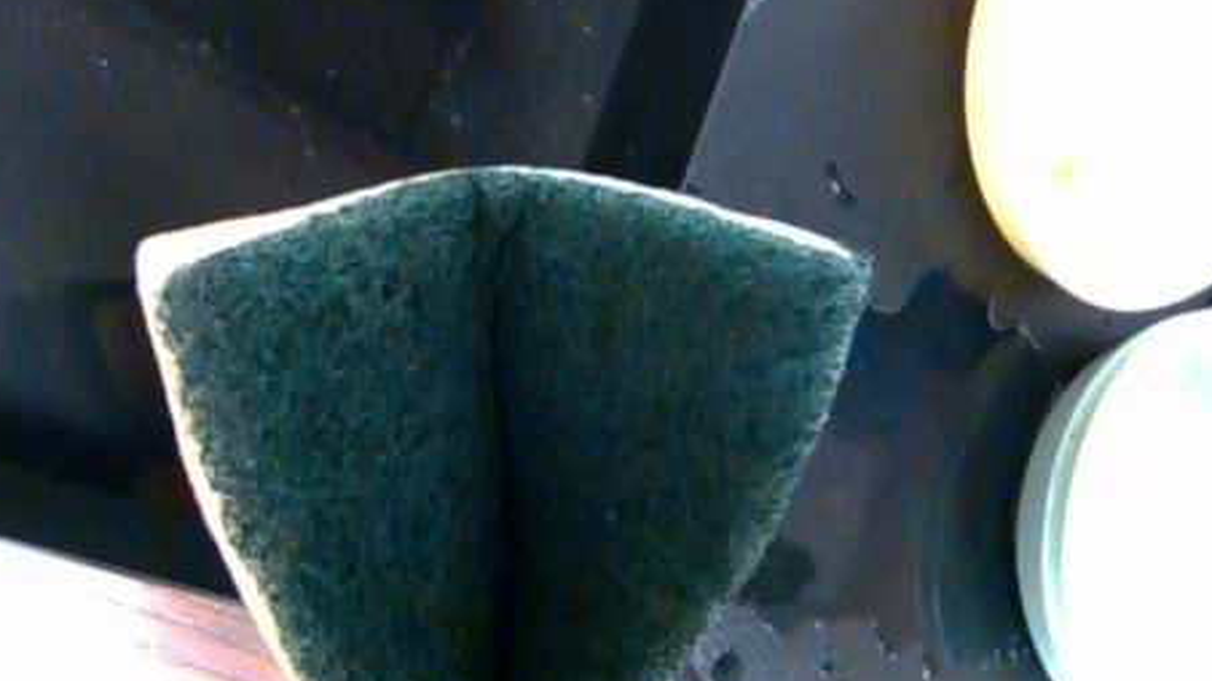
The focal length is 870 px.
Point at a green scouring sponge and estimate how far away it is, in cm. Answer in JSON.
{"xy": [505, 357], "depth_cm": 7.9}
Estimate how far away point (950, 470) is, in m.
0.317
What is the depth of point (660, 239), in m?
0.073
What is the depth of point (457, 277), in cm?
7.7
